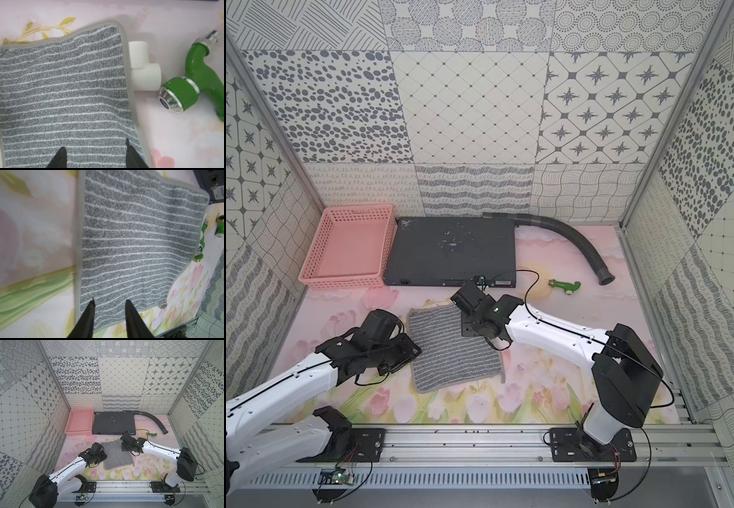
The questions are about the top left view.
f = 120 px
tool tip to the white pipe tee at column 142, row 66: 4.3 inches.
